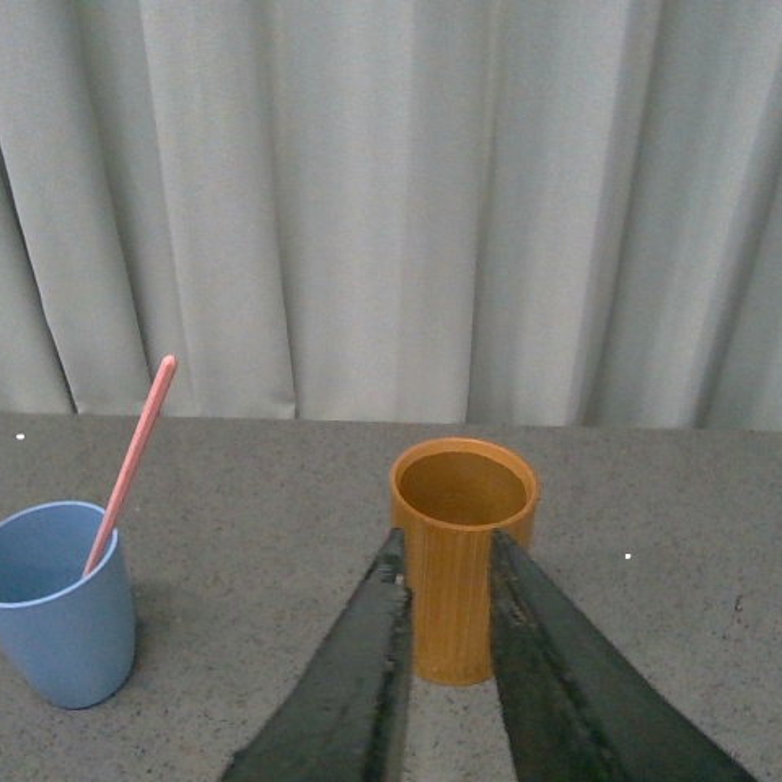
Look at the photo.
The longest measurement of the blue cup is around 12 cm.
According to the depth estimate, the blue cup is 33 cm from the camera.
